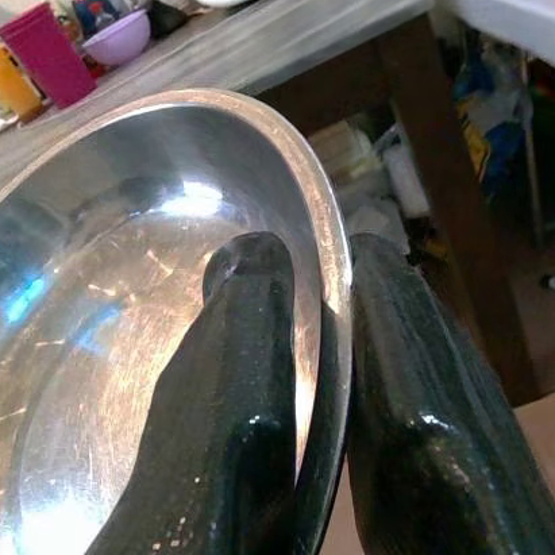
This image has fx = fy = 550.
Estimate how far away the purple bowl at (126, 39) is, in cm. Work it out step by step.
Actual size ≈ 11.8 cm
Edge pixels: (94, 58), (149, 26)
Apparent size = √((149 − 94)² + (58 − 26)²) = 64 px
Depth = focal length × actual size / apparent size = 550 × 11.8 / 64 = 101.4 cm
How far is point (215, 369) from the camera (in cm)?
6.4
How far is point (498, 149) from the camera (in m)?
0.898
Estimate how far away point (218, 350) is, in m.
0.066
